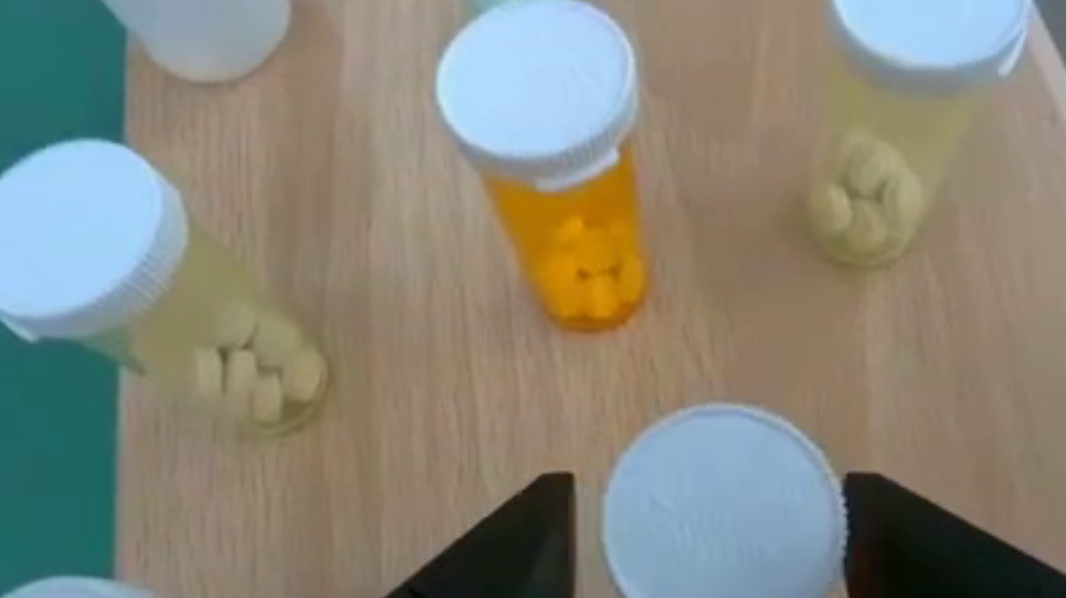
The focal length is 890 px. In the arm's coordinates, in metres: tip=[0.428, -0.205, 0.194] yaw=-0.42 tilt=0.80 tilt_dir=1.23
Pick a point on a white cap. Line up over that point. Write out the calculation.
White cap: at (721, 496)
Where the gripper would land: (730, 522)
Offset right in the picture ≈ -0.001 m
Offset up in the picture ≈ 0.000 m
Picture right, in the arm's axes = (cos(yaw), sin(yaw)) = (cos(-0.42), sin(-0.42)) = (0.913, -0.408)
Picture up, in the arm's axes = (-sin(yaw), cos(yaw)) = (0.408, 0.913)
Move = offset right × picture right + offset up × picture up = -0.001 × (0.913, -0.408) + 0.000 × (0.408, 0.913) = (-0.001, 0.000) m
Goal = tip + move = (0.428, -0.205) + (-0.001, 0.000) = (0.427, -0.205) m
Length of the move = √((-0.001)² + 0.000²) = 0.001 m
Lined up before the move (within 0.02 m)? 0.001 < 0.02, so yes
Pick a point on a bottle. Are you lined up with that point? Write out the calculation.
Bottle: at (101, 271)
Where the gripper would land: (730, 522)
Offset right in the picture ≈ -0.077 m
Offset up in the picture ≈ 0.028 m
Picture right, in the arm's axes = (cos(yaw), sin(yaw)) = (cos(-0.42), sin(-0.42)) = (0.913, -0.408)
Picture up, in the arm's axes = (-sin(yaw), cos(yaw)) = (0.408, 0.913)
Move = offset right × picture right + offset up × picture up = -0.077 × (0.913, -0.408) + 0.028 × (0.408, 0.913) = (-0.059, 0.057) m
Goal = tip + move = (0.428, -0.205) + (-0.059, 0.057) = (0.369, -0.148) m
Length of the move = √((-0.059)² + 0.057²) = 0.082 m
Lined up (within 0.02 m)? 0.082 ≥ 0.02, so no
